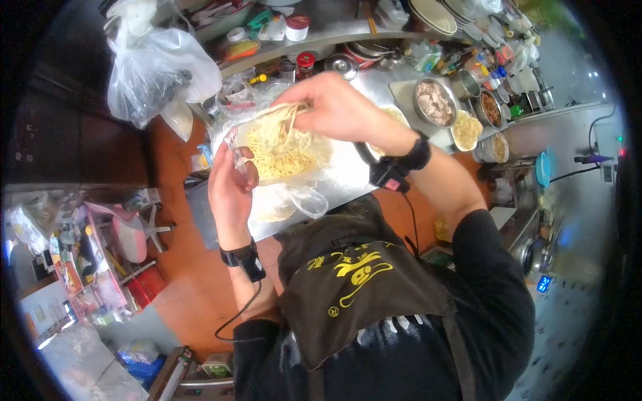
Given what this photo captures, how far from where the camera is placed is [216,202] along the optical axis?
0.275m

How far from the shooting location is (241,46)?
0.389m

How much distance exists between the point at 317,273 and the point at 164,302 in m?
1.845

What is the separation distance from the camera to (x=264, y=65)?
577 mm

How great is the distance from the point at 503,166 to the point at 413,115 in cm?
166.1

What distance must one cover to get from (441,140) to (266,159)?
0.811 m

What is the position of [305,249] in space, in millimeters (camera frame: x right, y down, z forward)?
(-31, 106, 461)

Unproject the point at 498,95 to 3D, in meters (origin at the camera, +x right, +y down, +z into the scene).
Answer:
(1.148, -0.689, 0.794)

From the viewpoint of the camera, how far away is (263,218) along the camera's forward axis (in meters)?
0.677

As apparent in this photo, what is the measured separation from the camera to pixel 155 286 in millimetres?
1289

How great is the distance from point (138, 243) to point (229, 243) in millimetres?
1285

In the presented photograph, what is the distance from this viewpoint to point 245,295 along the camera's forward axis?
35.9cm

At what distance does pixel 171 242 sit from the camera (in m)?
1.385

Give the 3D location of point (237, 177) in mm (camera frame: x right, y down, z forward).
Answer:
(-140, -43, 329)

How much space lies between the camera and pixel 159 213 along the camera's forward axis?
1344mm

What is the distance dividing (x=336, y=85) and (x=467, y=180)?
248mm

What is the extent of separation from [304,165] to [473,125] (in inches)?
32.35

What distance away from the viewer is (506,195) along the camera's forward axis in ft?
5.277
